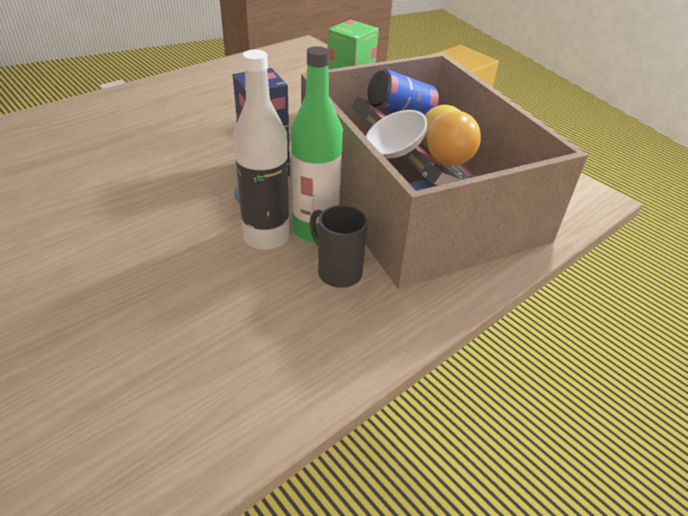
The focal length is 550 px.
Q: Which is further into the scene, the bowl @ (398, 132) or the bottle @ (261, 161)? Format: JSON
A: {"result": "bowl"}
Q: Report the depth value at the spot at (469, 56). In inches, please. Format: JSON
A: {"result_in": 90.8}
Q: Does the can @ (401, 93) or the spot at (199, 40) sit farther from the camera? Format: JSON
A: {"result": "spot at (199, 40)"}
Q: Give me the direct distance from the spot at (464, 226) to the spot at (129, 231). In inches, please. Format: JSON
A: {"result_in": 21.1}
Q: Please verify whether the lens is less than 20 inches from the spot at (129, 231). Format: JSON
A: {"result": false}
